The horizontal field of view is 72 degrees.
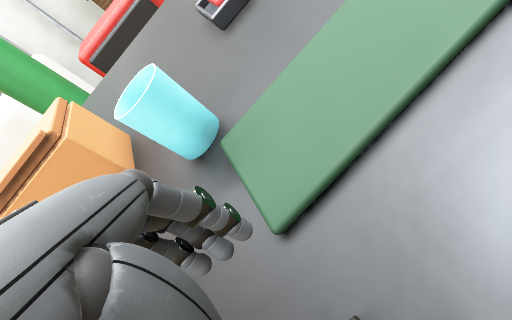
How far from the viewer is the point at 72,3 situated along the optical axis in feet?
11.859

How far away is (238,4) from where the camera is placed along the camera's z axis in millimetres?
504

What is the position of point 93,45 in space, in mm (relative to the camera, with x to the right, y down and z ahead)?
(-944, -665, 2043)

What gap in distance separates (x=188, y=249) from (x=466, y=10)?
0.222 meters

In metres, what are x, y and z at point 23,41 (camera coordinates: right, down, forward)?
(-2.399, -1.223, 3.629)

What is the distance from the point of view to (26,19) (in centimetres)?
354.6

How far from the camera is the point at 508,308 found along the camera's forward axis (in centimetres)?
14.5

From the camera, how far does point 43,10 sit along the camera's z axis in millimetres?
3558

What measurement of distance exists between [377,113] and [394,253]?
91 mm

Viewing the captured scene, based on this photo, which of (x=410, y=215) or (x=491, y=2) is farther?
(x=491, y=2)

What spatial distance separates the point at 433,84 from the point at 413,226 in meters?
0.096

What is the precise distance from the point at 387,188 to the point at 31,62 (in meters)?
2.298

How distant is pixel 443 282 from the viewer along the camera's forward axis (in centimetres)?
16.5

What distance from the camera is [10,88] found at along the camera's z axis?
1.944m

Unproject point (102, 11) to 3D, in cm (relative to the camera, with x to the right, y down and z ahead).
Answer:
(-163.4, -158.1, 374.3)

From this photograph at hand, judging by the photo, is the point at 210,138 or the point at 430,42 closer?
the point at 430,42

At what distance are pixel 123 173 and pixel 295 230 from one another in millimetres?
149

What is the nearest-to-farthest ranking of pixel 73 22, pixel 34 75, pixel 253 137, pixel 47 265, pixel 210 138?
pixel 47 265
pixel 253 137
pixel 210 138
pixel 34 75
pixel 73 22

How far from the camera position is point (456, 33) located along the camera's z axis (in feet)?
0.718

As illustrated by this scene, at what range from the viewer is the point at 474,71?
20.9cm

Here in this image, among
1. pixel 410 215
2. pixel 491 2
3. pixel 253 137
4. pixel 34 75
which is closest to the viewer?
pixel 410 215

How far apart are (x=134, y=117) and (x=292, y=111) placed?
149mm

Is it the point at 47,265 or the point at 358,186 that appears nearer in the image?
the point at 47,265
